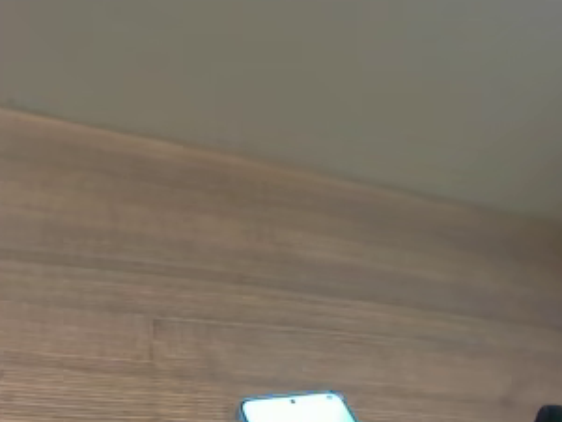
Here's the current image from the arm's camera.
Query: From the camera, how far is point (303, 88)? Measure in m.
Result: 0.633 m.
Query: Need depth of point (421, 51) from the camera. Measure in m.
Result: 0.641 m.
Query: How much farther than point (127, 249) is point (447, 282) from the camera? Measure in m.
Result: 0.128 m.
Query: camera to point (368, 189) distance pls
Measure in m.
Result: 0.697 m.
Query: Based on this photo, what's the distance between point (368, 189) and point (482, 368)? Measure in m.
Result: 0.280 m.
